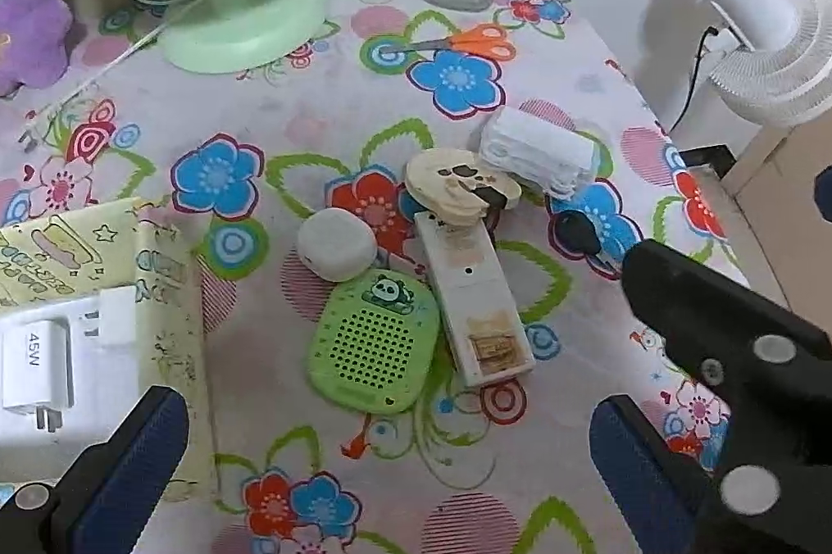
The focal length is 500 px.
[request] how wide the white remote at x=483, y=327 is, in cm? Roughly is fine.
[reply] 4
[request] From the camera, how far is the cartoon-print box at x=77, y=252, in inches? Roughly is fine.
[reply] 10
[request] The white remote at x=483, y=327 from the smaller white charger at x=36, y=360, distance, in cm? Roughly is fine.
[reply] 29
